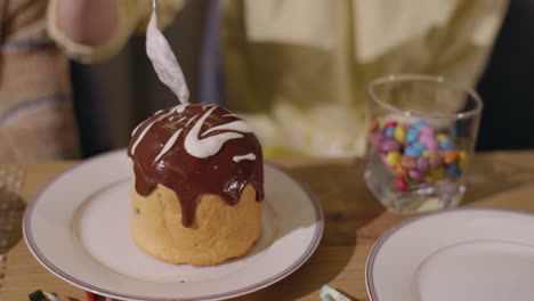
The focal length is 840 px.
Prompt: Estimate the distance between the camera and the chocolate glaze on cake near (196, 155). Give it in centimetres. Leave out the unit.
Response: 56.9

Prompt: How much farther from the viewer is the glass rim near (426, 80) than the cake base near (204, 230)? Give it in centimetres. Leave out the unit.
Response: 14.7

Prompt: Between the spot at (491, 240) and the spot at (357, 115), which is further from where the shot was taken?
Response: spot at (357, 115)

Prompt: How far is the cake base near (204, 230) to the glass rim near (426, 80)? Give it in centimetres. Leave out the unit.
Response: 26.0

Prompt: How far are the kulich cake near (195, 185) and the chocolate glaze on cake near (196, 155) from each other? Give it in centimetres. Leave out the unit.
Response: 2.0

